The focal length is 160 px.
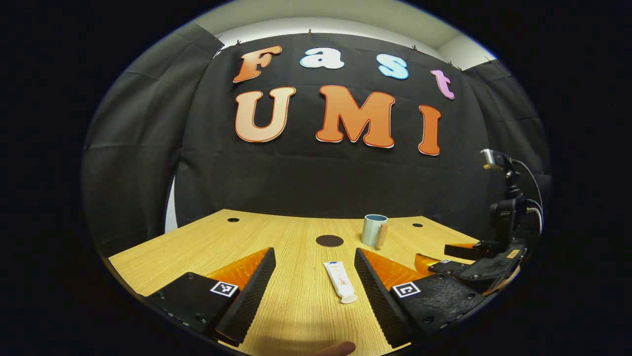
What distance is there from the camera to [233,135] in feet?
2.326

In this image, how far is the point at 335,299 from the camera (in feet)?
0.728

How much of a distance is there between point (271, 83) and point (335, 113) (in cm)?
39.7

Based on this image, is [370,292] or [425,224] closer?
[370,292]

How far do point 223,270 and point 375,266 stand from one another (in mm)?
119

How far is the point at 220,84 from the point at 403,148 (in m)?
1.118

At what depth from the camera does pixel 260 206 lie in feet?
2.473

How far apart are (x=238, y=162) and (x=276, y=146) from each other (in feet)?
0.727

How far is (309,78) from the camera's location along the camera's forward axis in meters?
0.641

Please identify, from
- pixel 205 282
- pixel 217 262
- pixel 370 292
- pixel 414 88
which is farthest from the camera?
pixel 414 88

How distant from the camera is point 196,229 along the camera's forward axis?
0.452 m

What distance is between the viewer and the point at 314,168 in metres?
0.716

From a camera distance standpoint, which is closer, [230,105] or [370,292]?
[370,292]

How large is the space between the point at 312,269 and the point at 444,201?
0.883 metres

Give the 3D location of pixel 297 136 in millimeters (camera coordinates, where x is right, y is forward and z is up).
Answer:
(-78, 687, 240)

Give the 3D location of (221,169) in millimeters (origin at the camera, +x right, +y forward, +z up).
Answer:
(-492, 730, 80)

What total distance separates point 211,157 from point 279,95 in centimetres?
50.8

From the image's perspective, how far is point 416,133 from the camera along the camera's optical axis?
0.661 metres

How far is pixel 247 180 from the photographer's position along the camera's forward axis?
28.99 inches

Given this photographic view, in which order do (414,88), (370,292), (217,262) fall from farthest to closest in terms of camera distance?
(414,88) > (217,262) > (370,292)

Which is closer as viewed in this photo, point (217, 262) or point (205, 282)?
point (205, 282)

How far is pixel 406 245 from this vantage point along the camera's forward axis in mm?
443

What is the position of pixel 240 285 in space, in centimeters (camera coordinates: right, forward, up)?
(-5.0, 7.6, -7.7)
